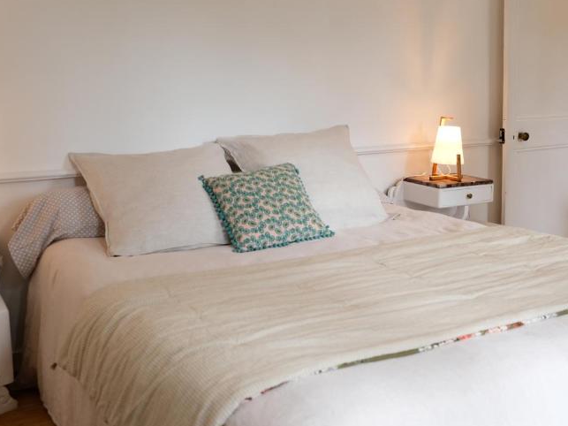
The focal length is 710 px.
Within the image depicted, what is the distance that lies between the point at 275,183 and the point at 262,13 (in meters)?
1.07

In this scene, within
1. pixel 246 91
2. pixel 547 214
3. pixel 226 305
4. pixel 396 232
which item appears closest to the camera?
pixel 226 305

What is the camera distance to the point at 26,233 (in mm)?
3013

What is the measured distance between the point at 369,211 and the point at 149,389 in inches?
67.0

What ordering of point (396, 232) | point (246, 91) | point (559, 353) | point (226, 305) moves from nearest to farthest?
point (559, 353) < point (226, 305) < point (396, 232) < point (246, 91)

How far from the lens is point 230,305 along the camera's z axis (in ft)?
6.62

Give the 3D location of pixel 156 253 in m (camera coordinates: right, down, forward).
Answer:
(-0.49, 0.15, 2.79)

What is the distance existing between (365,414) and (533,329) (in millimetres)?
595

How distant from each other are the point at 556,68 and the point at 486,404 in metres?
3.38

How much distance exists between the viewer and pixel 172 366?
1702 millimetres

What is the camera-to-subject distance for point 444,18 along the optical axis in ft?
13.5

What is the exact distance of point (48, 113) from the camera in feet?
10.4

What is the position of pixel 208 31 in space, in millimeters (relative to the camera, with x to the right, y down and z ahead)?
(-367, -882, 3436)

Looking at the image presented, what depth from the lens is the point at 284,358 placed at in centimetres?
160

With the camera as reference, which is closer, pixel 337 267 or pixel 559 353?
pixel 559 353

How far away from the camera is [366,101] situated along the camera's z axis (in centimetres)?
392

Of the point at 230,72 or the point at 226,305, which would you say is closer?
the point at 226,305

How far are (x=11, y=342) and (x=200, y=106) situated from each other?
1346 mm

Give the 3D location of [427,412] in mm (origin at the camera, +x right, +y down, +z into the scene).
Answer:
(296, 411, 1456)

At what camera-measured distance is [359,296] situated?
2.06 m

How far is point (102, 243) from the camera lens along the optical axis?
9.70 ft

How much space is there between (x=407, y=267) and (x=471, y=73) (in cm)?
228

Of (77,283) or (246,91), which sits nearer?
(77,283)
